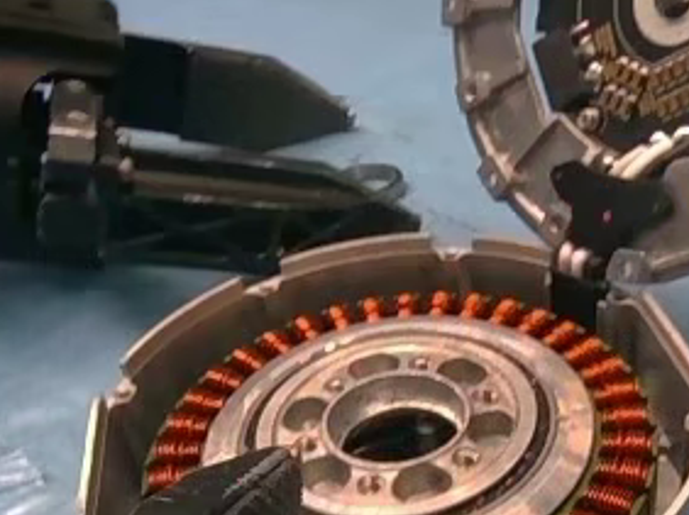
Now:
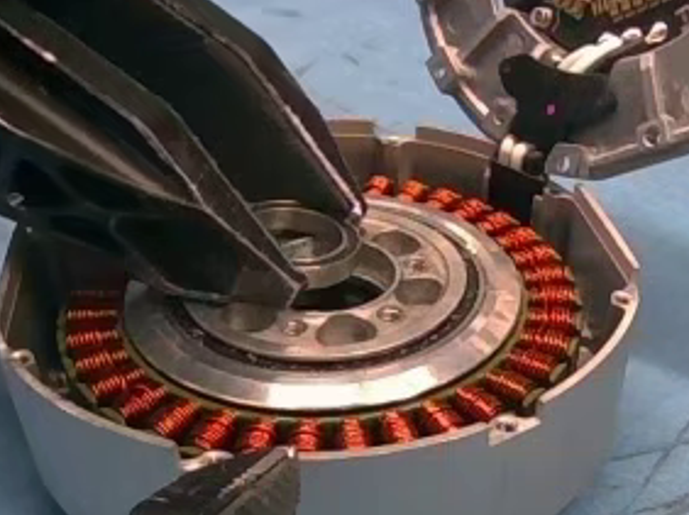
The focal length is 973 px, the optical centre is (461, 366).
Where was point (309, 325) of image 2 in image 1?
[385, 480]
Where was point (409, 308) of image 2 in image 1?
[482, 448]
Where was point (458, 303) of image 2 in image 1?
[530, 439]
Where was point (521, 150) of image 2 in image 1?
[580, 256]
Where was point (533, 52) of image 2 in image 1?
[584, 158]
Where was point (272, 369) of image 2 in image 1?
out of view
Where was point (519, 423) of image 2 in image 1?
out of view
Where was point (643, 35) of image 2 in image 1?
out of view
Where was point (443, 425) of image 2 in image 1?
out of view
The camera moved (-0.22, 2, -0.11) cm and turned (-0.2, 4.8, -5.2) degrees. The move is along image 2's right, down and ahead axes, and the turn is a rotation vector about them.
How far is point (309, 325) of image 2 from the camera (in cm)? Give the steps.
Match in image 1: (385, 480)
Lens distortion: small
Corrected for the turn = (385, 480) rotated by (0.2, -4.8, 5.2) degrees = (292, 467)
Shift in y = 467 − 325 = 142 px
Pixels from centre = 467 − 366 = 101 px
Depth = (focal length × move down − pixels from centre × move ahead) ÷ shift = (973 × 2 − 101 × (-0.11)) ÷ 142 = (1946 − (-11.11)) ÷ 142 = 1957.11 ÷ 142 = 13.8 cm
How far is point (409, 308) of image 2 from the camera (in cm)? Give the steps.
Match in image 1: (482, 448)
Lens distortion: small
Corrected for the turn = (482, 448) rotated by (0.2, -4.8, 5.2) degrees = (393, 443)
Shift in y = 443 − 308 = 135 px
Pixels from centre = 443 − 366 = 77 px
Depth = (focal length × move down − pixels from centre × move ahead) ÷ shift = (973 × 2 − 77 × (-0.11)) ÷ 135 = (1946 − (-8.47)) ÷ 135 = 1954.47 ÷ 135 = 14.5 cm
